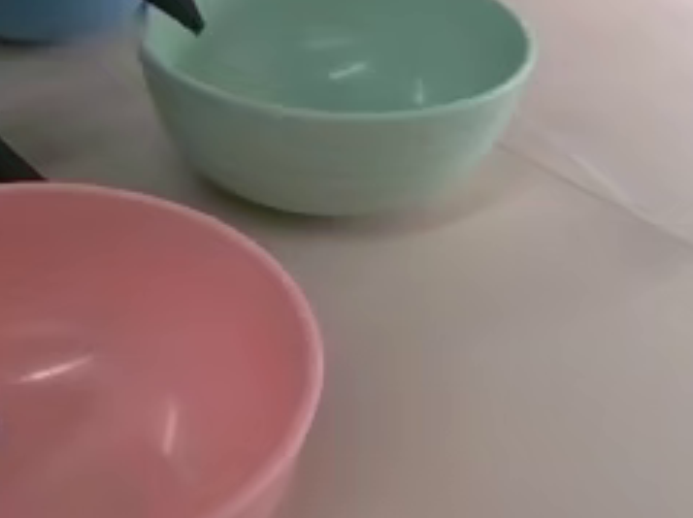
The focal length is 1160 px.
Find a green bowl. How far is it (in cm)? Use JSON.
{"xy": [345, 88], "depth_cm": 42.5}
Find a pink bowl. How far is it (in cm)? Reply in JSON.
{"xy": [144, 350], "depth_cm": 29.5}
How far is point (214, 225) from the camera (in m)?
0.291
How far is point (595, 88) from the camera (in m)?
0.467
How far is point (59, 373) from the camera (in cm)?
29.4
